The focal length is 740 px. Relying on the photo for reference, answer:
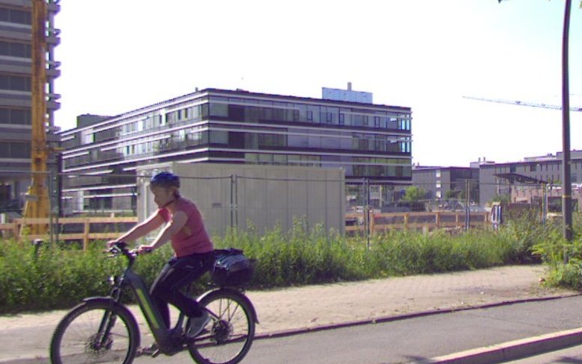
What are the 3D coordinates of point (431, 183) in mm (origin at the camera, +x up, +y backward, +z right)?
(-38, -17929, 3494)

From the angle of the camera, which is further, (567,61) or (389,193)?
(389,193)

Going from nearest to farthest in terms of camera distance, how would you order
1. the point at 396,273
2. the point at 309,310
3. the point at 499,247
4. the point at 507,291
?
the point at 309,310 < the point at 507,291 < the point at 396,273 < the point at 499,247

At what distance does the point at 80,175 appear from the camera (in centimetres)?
1329

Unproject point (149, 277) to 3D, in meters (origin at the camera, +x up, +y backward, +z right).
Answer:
(-0.78, -6.47, -1.17)

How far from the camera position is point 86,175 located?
1335 centimetres

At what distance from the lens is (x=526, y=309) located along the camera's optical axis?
988 cm

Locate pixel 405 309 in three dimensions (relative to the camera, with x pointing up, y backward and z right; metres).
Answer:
(-1.65, -9.82, 1.55)

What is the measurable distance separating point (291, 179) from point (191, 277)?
16.4 meters

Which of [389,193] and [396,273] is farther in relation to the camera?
[389,193]

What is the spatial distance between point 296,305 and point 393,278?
12.0 ft

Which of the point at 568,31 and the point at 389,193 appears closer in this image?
the point at 568,31

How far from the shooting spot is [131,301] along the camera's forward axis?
6333mm

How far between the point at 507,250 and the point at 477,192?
285cm

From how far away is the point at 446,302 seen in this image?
10.5 meters

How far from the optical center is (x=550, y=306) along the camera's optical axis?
10163 mm

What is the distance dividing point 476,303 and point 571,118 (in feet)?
14.6

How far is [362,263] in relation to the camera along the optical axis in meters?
14.2

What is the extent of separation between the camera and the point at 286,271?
44.0 ft

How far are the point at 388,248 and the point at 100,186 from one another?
229 inches

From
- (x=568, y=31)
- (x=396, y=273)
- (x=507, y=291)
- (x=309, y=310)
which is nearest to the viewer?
(x=309, y=310)

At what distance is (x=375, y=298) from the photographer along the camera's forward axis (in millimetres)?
10987

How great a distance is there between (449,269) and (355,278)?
8.29 feet
